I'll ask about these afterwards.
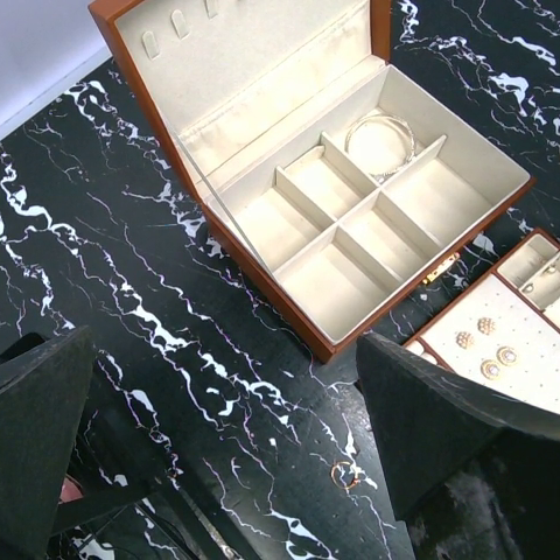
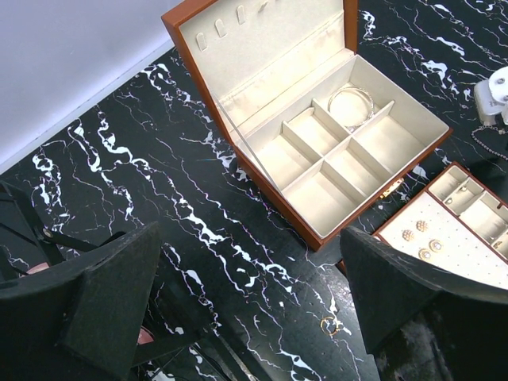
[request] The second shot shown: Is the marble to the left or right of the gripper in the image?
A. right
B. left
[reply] B
